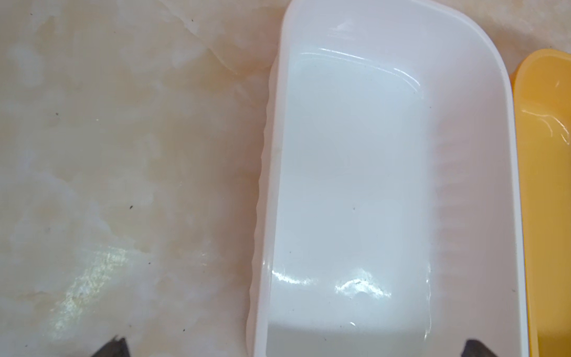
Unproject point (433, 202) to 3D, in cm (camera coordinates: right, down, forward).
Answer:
(11.5, 1.7, 27.1)

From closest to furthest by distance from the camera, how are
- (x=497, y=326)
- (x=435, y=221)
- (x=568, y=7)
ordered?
(x=497, y=326), (x=435, y=221), (x=568, y=7)

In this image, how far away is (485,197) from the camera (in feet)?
0.78

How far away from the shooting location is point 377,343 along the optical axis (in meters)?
0.25

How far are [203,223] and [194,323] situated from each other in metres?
0.05

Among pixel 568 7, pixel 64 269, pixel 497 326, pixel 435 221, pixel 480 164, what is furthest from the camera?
pixel 568 7

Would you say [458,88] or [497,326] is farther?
[458,88]

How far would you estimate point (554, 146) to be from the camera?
326 millimetres

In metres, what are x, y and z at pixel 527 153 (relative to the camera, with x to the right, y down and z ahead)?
(0.221, -0.022, 0.314)

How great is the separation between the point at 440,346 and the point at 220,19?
265 millimetres

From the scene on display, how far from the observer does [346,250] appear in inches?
9.73

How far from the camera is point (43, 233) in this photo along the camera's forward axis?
19.5cm

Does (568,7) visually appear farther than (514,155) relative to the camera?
Yes

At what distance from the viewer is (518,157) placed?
22.3 cm

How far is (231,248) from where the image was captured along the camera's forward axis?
0.23 metres

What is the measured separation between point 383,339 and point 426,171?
12.0 cm

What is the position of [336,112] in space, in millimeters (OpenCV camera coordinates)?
(38, -47, 257)

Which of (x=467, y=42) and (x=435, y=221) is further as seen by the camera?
(x=435, y=221)

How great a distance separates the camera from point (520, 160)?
0.22m

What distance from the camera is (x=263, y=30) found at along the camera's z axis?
0.824 feet

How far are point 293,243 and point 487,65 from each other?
0.17 meters

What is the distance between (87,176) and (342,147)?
164mm

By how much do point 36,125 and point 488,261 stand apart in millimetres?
285
